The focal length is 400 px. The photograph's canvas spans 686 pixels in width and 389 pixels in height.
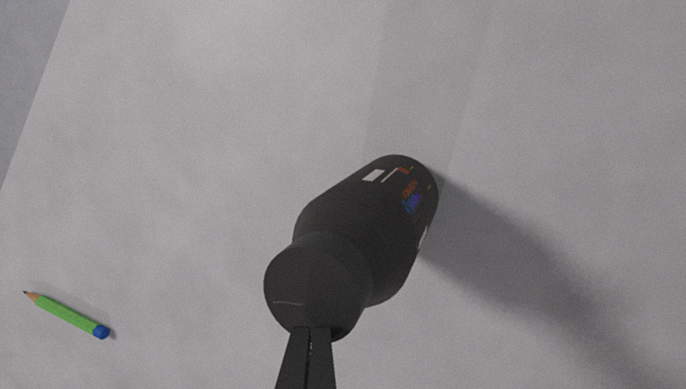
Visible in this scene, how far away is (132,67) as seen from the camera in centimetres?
25.4

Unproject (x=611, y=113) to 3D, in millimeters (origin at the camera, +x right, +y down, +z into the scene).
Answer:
(116, -35, 175)

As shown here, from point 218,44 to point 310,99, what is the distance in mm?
64

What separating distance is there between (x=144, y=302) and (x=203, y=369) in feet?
0.22

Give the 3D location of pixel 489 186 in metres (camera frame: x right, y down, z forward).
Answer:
(0.073, -0.004, 0.200)

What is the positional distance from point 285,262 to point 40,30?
155.7 centimetres

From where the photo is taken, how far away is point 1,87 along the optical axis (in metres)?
1.37

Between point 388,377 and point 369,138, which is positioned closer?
point 369,138

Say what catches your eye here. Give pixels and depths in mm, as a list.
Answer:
- bottle (353, 246): 118 mm
- pencil (69, 315): 327 mm

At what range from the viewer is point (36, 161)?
1.003ft

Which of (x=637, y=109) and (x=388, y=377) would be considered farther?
(x=388, y=377)

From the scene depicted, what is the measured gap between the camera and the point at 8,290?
1.182 ft

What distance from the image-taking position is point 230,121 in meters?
0.24

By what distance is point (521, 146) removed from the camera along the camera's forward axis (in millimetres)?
190

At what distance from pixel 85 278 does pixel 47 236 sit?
0.152 feet

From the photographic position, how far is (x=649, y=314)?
0.622 ft

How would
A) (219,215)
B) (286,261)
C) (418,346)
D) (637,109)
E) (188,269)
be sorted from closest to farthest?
1. (286,261)
2. (637,109)
3. (418,346)
4. (219,215)
5. (188,269)

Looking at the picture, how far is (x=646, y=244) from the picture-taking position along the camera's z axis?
0.18 m
